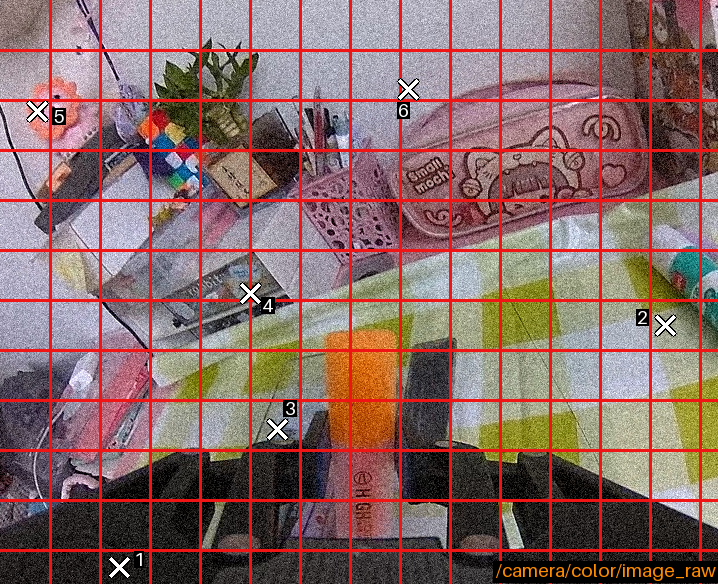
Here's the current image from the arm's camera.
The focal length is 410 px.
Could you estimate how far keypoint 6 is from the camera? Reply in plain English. In camera coordinates, keypoint 6 has a depth of 37.5 cm.
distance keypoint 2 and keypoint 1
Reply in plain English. Going straight from keypoint 2 to keypoint 1 covers 27.1 cm.
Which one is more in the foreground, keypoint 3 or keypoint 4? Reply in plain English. Checking keypoint 3 against keypoint 4, the one with less depth is keypoint 3.
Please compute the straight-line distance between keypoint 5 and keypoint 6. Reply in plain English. From keypoint 5 to keypoint 6 it is 43.0 cm.
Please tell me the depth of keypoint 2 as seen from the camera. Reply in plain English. From where the picture was taken, keypoint 2 is about 19.8 cm away.
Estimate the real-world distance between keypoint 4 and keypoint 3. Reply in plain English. From keypoint 4 to keypoint 3 it is 13.0 cm.
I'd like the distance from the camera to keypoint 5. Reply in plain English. The z-distance from the camera to keypoint 5 is 34.2 cm.
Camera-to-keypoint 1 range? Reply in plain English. Seen from the camera, keypoint 1 lies at a depth of 4.2 cm.
